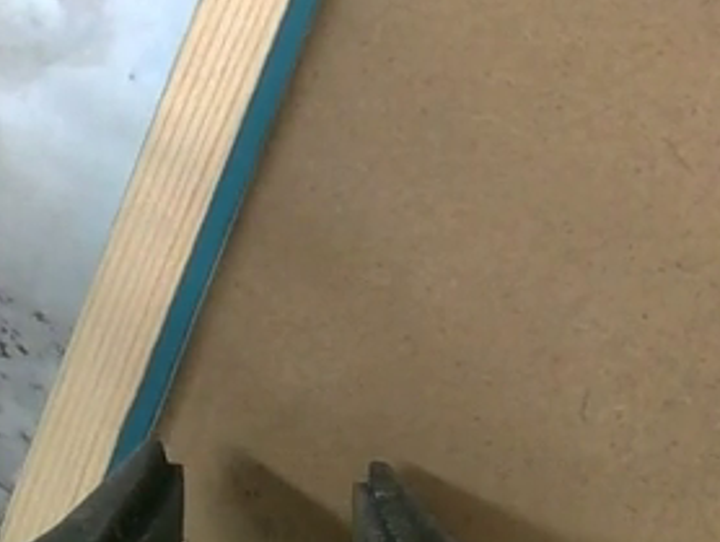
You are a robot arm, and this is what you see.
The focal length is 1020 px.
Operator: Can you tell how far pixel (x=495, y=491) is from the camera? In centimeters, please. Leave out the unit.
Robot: 14.6
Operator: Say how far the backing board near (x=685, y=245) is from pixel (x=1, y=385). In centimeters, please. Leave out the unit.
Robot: 12.3
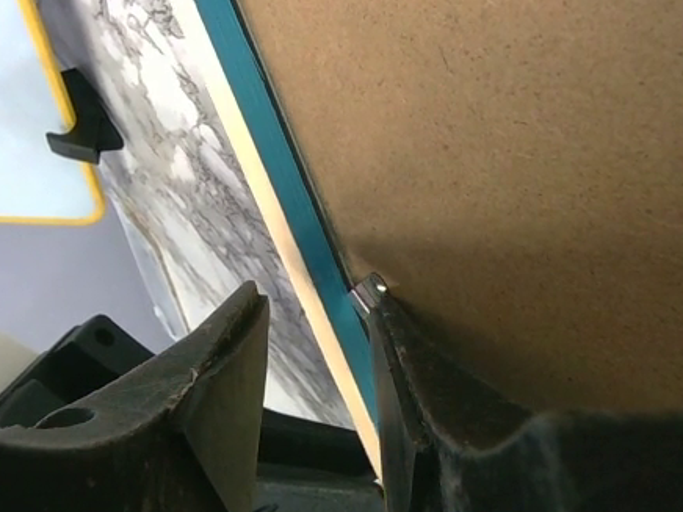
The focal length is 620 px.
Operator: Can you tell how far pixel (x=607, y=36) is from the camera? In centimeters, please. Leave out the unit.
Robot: 6.7
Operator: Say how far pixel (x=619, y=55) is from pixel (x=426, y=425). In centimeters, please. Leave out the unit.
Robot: 4.7
